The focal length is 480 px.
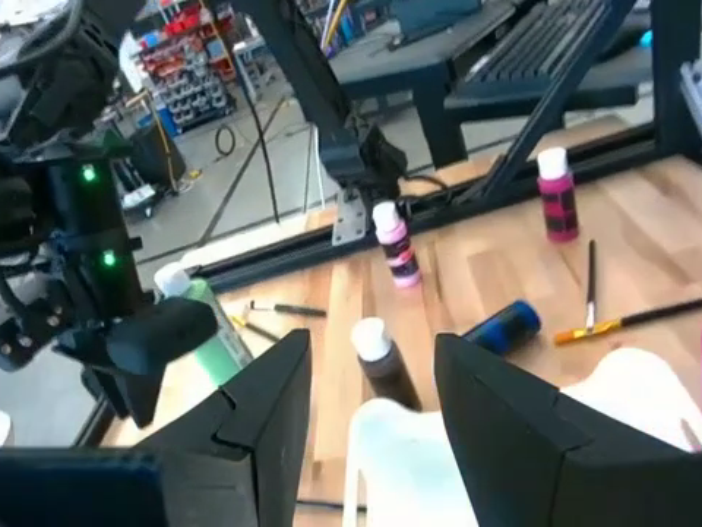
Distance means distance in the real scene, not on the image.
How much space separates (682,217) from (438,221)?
0.27 m

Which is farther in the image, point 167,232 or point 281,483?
point 167,232

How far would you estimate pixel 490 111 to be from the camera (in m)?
0.81

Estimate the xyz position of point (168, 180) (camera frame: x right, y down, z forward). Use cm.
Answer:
(-160.2, -72.6, 409.4)

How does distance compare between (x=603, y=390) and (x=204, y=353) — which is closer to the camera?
(x=603, y=390)

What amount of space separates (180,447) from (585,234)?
0.54m

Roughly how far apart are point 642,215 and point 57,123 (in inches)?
21.51

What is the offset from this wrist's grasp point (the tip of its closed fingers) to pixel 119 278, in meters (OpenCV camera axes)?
(-0.163, -0.010, 0.204)

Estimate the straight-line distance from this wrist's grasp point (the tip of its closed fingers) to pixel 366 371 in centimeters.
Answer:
27.6

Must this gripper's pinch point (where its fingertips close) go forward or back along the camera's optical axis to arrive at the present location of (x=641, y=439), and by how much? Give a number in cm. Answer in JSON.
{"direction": "back", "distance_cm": 4.7}

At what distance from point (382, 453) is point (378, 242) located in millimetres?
375

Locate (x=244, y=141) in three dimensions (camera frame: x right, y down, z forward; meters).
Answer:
(-1.065, -1.221, 4.706)

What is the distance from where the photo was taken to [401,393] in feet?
1.26

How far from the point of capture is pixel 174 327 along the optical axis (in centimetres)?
29.0

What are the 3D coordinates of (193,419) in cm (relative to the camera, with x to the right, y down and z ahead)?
(-2.2, 2.2, 6.4)

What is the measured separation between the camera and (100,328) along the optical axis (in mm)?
312

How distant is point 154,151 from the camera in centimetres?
407.3

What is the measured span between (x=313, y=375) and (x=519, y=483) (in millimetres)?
438

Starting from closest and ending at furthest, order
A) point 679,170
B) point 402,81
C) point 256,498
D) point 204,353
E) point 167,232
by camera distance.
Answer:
point 256,498, point 204,353, point 679,170, point 402,81, point 167,232

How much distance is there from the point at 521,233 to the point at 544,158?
0.10m

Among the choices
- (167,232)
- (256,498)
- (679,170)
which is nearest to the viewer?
(256,498)

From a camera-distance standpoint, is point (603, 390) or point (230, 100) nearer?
point (603, 390)

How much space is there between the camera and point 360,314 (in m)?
0.55

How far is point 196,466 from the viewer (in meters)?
0.04

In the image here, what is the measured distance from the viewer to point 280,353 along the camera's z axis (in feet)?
0.30

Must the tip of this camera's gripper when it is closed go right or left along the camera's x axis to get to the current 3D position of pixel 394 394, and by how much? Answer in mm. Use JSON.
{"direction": "right", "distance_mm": 29}

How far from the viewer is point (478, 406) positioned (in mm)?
82
